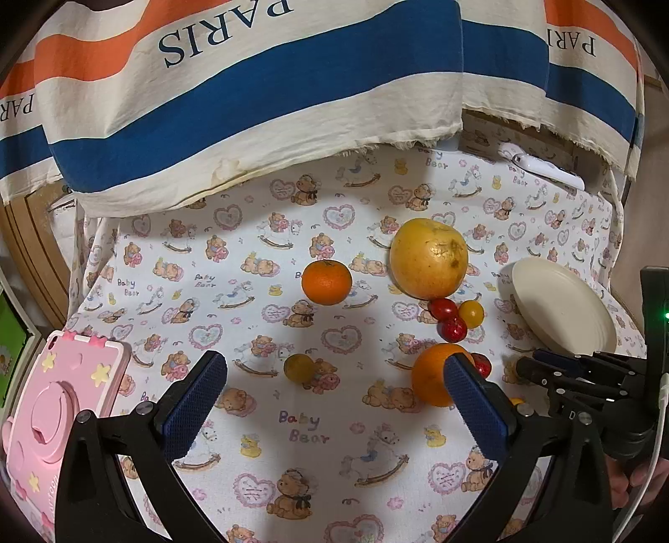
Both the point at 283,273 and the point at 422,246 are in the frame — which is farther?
the point at 283,273

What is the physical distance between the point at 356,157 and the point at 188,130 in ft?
0.558

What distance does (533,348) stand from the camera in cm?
20.8

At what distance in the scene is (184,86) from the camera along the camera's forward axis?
5.93 inches

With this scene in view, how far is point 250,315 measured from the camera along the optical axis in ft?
0.820

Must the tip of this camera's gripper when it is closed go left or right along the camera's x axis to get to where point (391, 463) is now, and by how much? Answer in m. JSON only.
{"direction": "right", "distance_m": 0.040}

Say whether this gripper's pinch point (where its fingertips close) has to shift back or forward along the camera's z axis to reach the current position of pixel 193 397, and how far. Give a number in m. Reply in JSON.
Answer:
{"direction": "back", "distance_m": 0.056}

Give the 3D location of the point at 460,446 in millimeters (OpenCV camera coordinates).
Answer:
(94, 124, 143)

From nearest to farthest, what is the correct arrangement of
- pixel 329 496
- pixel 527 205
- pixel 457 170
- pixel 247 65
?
pixel 329 496 < pixel 247 65 < pixel 457 170 < pixel 527 205

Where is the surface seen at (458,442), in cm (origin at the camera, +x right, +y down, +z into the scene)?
(9.3, 12.2, 14.6)

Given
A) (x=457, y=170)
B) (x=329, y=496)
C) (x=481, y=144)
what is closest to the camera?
(x=329, y=496)

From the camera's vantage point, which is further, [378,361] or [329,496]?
[378,361]

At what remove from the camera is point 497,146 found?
315mm

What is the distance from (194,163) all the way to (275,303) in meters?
0.162

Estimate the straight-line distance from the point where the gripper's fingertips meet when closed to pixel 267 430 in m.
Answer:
0.094

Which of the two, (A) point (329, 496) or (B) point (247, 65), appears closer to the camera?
(A) point (329, 496)

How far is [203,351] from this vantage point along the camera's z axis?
211mm

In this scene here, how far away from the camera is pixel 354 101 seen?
0.164 m

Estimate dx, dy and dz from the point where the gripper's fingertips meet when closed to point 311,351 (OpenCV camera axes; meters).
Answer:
(-0.019, 0.029, 0.087)

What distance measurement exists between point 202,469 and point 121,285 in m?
0.287

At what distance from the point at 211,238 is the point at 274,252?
0.274ft

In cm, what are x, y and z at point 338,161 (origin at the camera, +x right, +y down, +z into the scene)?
(0.6, -12.2, 24.9)

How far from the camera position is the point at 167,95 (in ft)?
0.490

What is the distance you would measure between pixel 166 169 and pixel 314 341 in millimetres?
212

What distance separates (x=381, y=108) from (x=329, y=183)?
119 millimetres

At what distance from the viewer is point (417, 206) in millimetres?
287

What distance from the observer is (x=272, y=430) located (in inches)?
6.29
